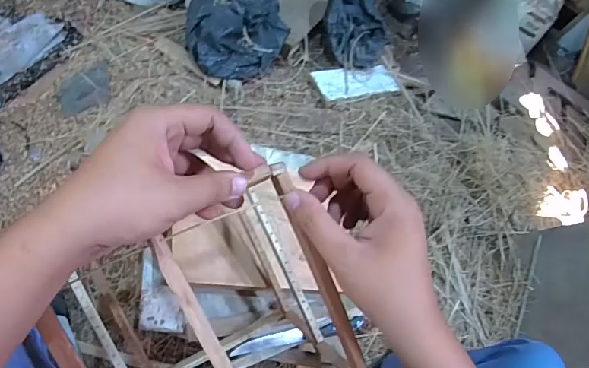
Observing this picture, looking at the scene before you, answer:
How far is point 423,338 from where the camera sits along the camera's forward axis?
0.317m

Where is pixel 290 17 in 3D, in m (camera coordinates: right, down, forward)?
(0.007, -0.417, 1.117)

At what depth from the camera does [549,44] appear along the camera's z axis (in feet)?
4.836

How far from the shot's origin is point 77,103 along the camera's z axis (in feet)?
3.008

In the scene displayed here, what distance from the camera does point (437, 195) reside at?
1099mm

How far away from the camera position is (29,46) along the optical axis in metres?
0.909

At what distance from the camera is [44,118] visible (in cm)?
89.8

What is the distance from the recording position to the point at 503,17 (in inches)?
50.14

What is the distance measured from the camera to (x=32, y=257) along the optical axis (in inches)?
9.30

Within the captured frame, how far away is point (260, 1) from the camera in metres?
1.038
